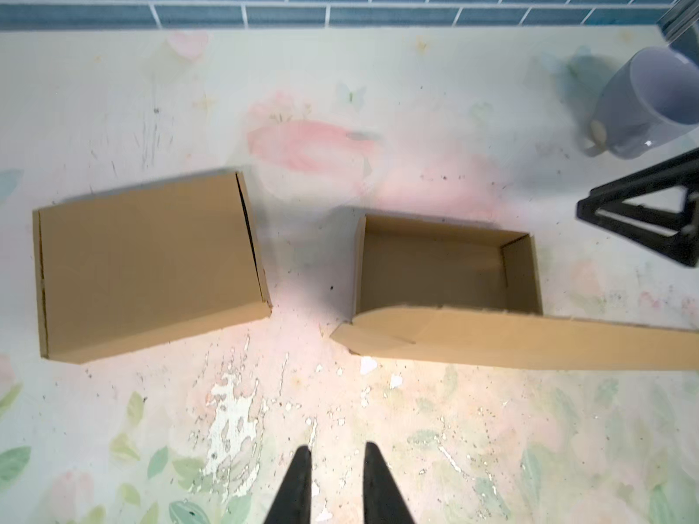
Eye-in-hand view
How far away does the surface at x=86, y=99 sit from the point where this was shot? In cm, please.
37.0 centimetres
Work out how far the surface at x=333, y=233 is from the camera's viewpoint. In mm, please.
366 millimetres
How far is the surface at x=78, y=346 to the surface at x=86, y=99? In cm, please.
30.2 centimetres
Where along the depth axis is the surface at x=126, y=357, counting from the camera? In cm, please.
28.8 centimetres
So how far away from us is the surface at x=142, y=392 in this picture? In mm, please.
281 millimetres
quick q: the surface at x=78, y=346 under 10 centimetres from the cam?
Nope
